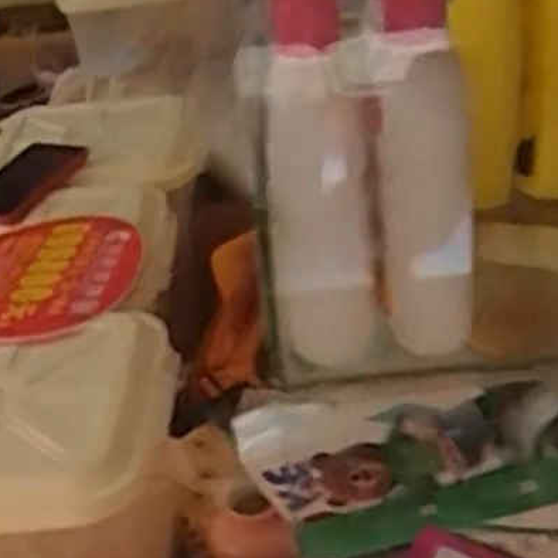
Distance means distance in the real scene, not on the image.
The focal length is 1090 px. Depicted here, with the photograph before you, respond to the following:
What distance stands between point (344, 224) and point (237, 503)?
1.806ft

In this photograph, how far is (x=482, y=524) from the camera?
0.479 meters

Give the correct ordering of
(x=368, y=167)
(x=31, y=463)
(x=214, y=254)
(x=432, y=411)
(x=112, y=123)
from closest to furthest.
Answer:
(x=368, y=167), (x=432, y=411), (x=31, y=463), (x=214, y=254), (x=112, y=123)

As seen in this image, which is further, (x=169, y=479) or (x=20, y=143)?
(x=20, y=143)

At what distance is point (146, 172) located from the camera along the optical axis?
1.182m

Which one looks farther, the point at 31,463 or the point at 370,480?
the point at 31,463

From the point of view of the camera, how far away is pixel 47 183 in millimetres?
1150

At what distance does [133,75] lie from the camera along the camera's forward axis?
5.901 ft

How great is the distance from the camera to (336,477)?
48.1 cm

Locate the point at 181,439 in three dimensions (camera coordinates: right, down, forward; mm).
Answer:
(-90, 149, 1005)

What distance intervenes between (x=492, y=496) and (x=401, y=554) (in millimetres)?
48

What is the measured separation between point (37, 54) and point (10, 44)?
0.093 metres

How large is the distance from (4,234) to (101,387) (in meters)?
0.262

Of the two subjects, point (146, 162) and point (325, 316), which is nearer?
point (325, 316)

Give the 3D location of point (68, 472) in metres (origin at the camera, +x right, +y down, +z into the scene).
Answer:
(-0.144, 0.132, 0.744)

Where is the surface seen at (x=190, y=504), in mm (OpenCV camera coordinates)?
(-80, 204, 984)

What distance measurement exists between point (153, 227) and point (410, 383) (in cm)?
69.2

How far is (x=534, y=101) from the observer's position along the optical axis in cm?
58.6

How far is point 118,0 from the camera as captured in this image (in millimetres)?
1891

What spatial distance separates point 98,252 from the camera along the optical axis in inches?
40.00

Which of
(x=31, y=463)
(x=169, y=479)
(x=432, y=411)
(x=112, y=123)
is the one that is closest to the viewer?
(x=432, y=411)

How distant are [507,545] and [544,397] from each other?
151mm

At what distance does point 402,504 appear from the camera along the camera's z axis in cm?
49.0
